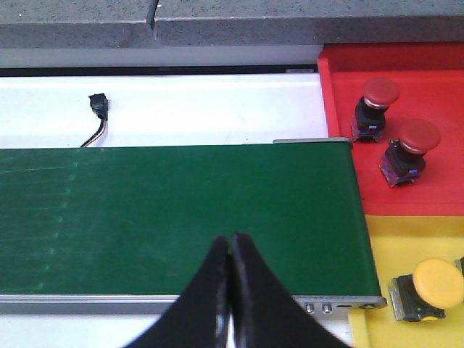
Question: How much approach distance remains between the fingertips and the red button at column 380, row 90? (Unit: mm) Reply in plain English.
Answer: 285 mm or so.

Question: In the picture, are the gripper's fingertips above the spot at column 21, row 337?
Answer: Yes.

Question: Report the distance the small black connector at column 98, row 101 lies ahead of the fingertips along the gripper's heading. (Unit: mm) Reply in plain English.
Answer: Roughly 379 mm ahead of the tips.

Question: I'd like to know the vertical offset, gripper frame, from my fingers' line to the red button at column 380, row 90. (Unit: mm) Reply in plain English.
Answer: 12 mm up relative to the gripper axis.

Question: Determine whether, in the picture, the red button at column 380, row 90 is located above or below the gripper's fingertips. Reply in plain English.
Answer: In the picture, the red button at column 380, row 90 is above the gripper's fingertips.

